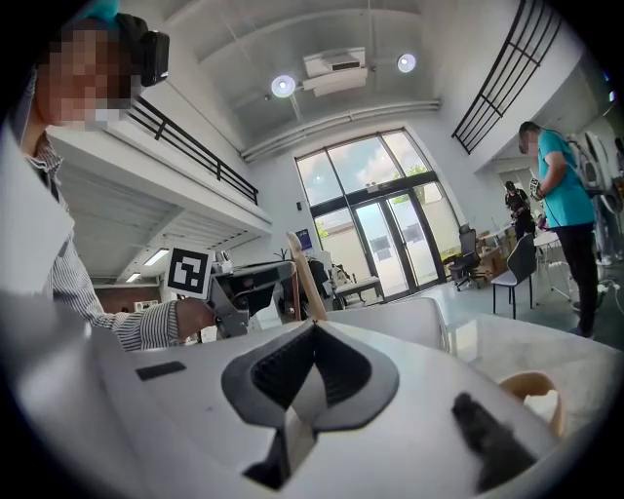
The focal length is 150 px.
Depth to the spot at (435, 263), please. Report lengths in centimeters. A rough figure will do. 300
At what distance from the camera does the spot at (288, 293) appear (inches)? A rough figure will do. 101
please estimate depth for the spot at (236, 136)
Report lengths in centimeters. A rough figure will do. 313
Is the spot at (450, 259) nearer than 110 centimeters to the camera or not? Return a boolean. false
